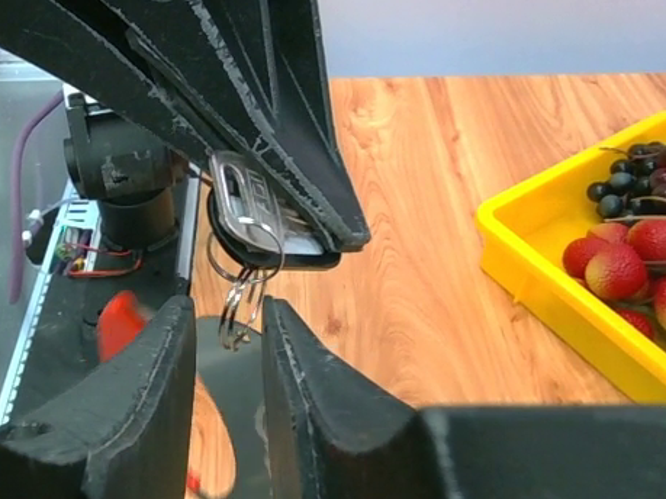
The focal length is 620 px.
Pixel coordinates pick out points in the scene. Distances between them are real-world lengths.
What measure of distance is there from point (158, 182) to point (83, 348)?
0.141 m

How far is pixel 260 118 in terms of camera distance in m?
0.140

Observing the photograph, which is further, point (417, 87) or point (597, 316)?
point (417, 87)

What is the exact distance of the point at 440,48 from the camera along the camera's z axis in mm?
764

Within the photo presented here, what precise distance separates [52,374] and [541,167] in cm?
48.5

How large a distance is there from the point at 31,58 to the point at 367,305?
40.1cm

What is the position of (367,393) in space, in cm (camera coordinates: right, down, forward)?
(0.5, 2.0, 9.1)

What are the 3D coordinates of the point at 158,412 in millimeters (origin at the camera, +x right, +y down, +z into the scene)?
(-23, 22, 81)

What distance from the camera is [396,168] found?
0.624m

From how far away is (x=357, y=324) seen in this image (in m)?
0.498

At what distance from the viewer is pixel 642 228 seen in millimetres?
487

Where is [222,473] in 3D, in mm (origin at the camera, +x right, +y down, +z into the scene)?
(-74, 149, 408)

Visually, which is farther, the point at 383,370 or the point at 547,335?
the point at 547,335

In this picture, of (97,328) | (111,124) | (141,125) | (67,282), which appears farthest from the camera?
(67,282)

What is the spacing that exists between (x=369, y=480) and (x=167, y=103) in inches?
4.48

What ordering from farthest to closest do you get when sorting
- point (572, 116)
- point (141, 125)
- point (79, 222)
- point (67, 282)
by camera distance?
point (572, 116) → point (79, 222) → point (67, 282) → point (141, 125)

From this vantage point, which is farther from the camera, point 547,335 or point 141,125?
point 547,335

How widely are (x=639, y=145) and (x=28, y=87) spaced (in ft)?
2.062

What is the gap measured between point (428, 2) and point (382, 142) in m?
0.192

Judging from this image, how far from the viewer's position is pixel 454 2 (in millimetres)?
724

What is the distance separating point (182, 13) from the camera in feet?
0.412

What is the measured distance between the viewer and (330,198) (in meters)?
0.154

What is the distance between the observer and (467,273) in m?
0.542
